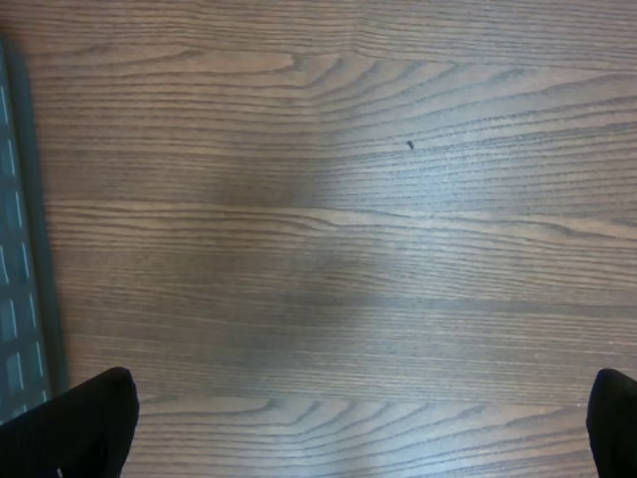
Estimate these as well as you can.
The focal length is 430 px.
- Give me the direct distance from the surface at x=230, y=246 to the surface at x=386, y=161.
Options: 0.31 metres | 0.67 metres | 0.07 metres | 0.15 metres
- 0.15 metres
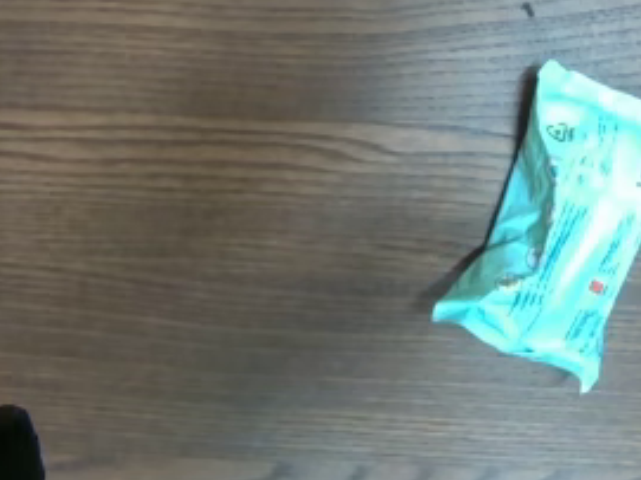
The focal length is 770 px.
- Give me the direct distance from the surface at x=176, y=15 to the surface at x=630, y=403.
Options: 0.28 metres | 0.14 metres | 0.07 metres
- 0.28 metres
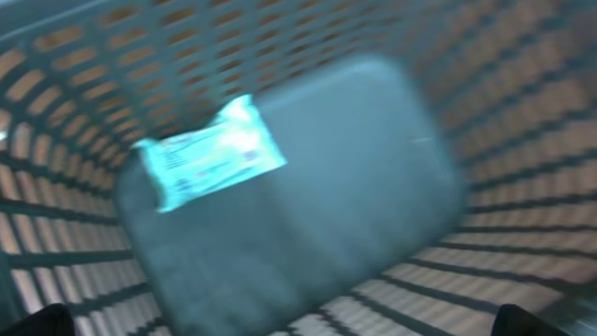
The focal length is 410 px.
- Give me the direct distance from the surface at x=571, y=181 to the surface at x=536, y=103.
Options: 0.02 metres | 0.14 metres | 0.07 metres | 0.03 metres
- 0.07 metres
